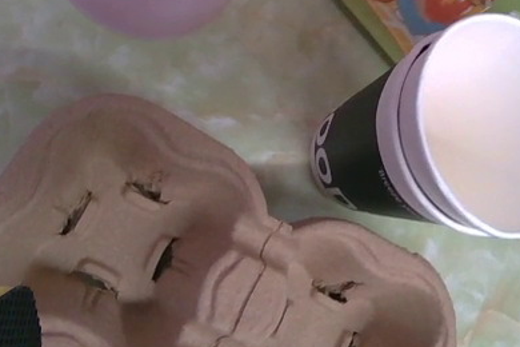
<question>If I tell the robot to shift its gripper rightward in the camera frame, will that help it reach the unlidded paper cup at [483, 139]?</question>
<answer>yes</answer>
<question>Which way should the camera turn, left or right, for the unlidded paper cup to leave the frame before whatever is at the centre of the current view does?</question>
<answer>left</answer>
